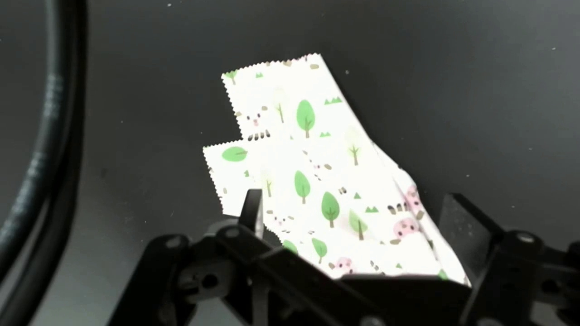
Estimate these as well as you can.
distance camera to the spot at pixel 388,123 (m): 0.215
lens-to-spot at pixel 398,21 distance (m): 0.192
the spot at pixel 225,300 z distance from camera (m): 0.115
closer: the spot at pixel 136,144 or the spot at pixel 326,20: spot at pixel 326,20
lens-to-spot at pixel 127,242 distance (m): 0.305
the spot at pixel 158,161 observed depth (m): 0.263
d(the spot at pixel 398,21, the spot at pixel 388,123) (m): 0.061
